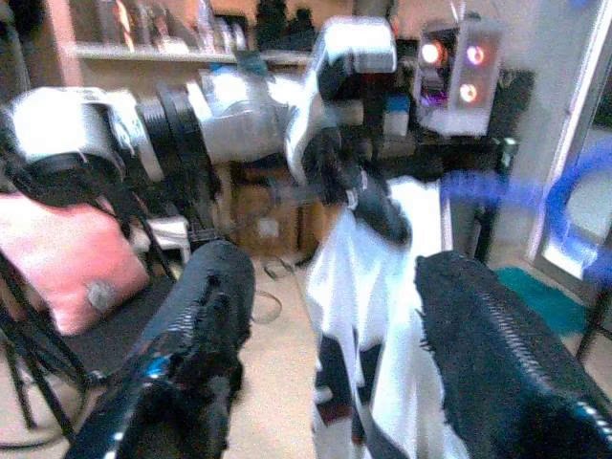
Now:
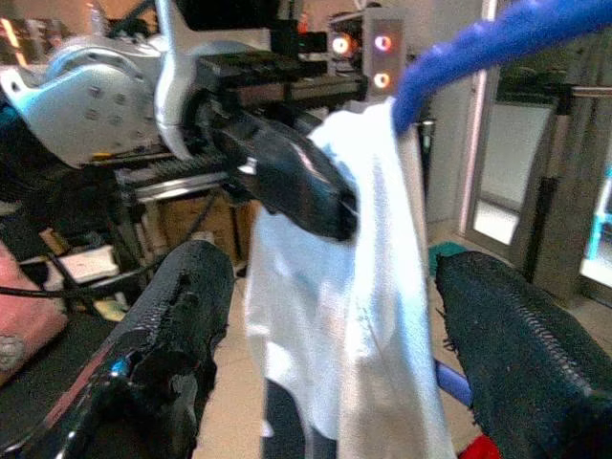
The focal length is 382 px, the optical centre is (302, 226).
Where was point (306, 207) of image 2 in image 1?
moved
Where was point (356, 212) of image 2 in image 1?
moved
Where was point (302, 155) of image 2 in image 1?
moved
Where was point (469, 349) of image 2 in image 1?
on the gripper
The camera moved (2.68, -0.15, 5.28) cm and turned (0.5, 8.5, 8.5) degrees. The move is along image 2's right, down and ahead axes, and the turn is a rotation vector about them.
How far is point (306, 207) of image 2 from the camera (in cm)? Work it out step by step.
Same point in image 1: it moved, so can't triangulate
Estimated depth ≈ 11.3 cm
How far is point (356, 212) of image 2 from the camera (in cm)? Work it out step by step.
Same point in image 1: it moved, so can't triangulate
Estimated depth ≈ 10.3 cm
